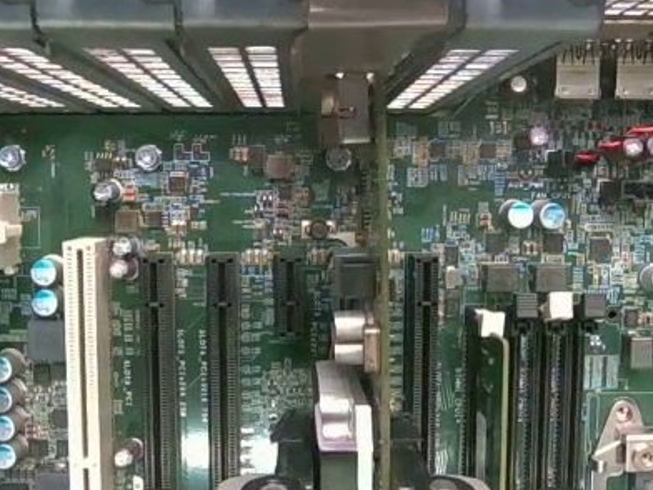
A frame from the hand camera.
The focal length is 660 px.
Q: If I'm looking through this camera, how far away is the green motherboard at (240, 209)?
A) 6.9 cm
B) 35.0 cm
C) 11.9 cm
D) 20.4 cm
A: D
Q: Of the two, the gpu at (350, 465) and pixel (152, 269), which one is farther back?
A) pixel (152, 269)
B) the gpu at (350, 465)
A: A
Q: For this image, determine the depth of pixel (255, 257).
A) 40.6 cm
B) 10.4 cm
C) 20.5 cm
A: C
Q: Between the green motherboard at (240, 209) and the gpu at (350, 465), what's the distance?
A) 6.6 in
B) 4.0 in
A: B
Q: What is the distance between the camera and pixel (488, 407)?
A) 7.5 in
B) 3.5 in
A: A
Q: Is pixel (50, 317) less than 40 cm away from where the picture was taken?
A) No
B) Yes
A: B
